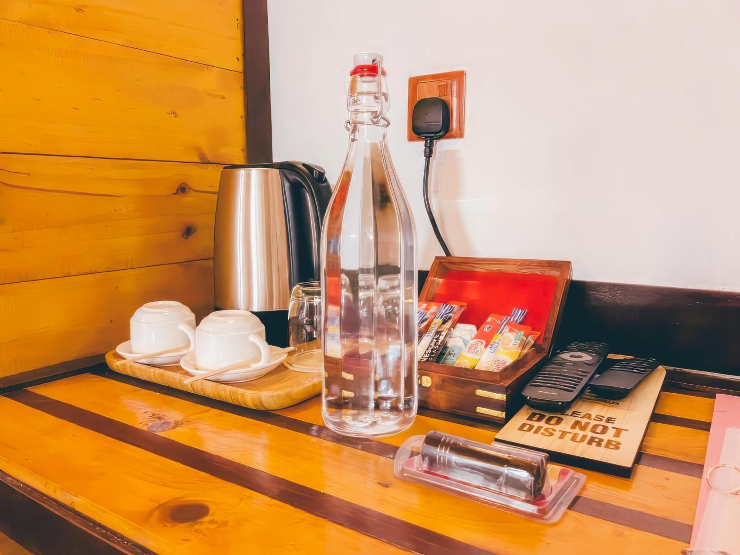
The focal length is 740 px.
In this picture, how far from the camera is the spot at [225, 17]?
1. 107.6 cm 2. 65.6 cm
1
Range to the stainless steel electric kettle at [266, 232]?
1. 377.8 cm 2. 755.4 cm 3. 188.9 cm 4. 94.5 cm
4
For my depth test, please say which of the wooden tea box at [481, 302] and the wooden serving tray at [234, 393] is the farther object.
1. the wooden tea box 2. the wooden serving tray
1
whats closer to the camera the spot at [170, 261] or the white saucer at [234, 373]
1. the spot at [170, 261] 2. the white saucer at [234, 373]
2
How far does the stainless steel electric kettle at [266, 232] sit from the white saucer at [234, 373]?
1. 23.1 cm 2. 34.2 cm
1
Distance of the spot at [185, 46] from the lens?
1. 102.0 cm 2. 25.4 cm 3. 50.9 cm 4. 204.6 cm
1
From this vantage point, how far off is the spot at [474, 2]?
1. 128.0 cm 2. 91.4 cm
2
